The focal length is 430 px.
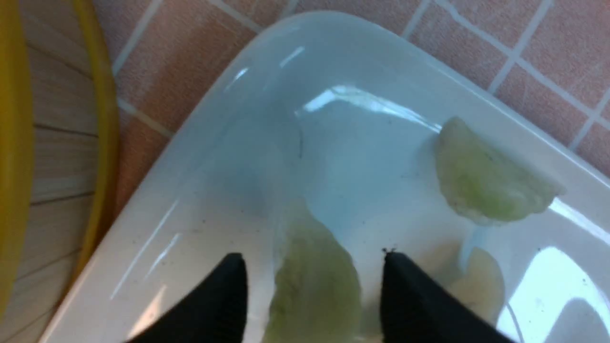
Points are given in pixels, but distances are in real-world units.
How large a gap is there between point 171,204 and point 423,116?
0.302 feet

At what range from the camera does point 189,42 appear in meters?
0.149

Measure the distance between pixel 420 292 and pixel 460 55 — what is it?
10.4 cm

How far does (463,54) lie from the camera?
0.529 ft

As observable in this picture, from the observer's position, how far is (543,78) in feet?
0.541

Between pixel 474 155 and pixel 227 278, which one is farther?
pixel 474 155

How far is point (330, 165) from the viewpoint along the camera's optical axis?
0.148 metres

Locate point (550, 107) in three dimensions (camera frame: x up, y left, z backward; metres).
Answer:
(0.026, -0.093, -0.165)

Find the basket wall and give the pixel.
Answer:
(53,143)

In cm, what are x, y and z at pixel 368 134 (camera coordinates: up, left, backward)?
(1.5, -2.1, -15.0)

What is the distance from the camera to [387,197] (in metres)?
0.151

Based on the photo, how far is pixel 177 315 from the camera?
0.083m

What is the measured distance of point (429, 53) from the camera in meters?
0.160

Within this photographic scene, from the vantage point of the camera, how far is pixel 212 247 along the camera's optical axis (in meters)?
0.143

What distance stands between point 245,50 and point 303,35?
0.066ft

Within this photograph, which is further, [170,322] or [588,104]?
[588,104]

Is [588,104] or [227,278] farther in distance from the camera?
[588,104]

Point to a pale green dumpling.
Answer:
[314,291]
